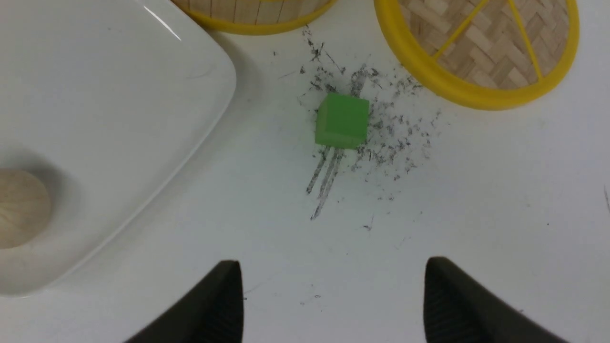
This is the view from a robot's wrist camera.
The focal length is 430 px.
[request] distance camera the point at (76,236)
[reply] 30.7 centimetres.
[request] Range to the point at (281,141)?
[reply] 36.5 centimetres.
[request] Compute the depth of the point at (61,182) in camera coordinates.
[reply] 31.3 centimetres.
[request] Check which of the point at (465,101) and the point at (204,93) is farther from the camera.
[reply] The point at (465,101).
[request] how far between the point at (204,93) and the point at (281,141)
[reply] 7.3 centimetres.
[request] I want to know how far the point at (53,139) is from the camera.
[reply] 31.8 centimetres.
